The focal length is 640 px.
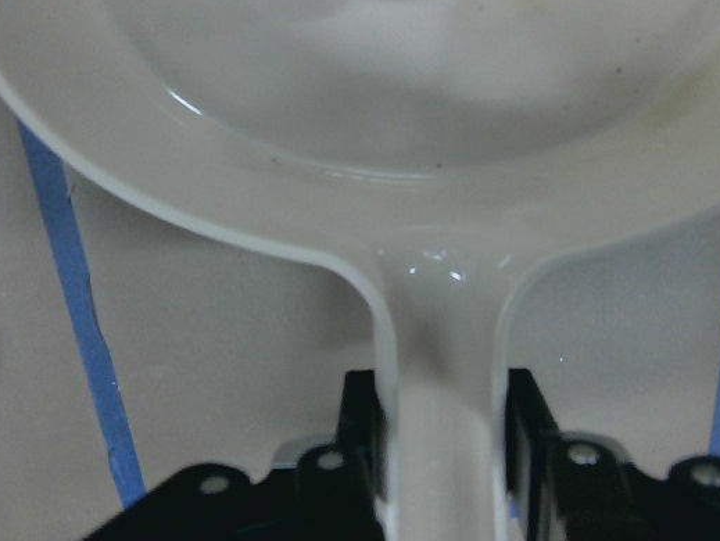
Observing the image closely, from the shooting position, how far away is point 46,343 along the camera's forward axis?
0.219 meters

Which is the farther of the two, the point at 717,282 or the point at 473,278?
the point at 717,282

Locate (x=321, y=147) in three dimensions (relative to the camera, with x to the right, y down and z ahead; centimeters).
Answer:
(-1.1, -3.6, 19.1)

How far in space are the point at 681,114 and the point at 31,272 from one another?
0.205 m

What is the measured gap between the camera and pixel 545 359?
237mm

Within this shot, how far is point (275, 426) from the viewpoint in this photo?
23.4 cm

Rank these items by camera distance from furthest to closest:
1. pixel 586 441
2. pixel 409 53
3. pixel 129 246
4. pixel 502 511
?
pixel 129 246, pixel 409 53, pixel 502 511, pixel 586 441

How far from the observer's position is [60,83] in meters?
0.156

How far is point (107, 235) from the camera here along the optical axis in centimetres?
21.2

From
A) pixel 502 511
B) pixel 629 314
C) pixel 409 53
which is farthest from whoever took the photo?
pixel 629 314

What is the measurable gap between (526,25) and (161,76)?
0.346 ft

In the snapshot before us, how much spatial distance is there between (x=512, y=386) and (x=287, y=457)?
53 millimetres

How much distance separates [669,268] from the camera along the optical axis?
0.234 metres

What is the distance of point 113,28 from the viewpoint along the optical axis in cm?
17.7

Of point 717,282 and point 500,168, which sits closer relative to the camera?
point 500,168

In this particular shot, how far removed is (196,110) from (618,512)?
151mm

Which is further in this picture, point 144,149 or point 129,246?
point 129,246

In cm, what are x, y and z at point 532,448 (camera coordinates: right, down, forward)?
(3.1, 3.3, 11.6)

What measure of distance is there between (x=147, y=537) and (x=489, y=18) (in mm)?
159

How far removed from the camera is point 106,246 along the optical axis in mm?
213

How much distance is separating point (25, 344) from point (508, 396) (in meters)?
0.164

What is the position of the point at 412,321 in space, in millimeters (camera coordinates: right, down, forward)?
(12, 12, 148)

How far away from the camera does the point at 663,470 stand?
0.831 feet
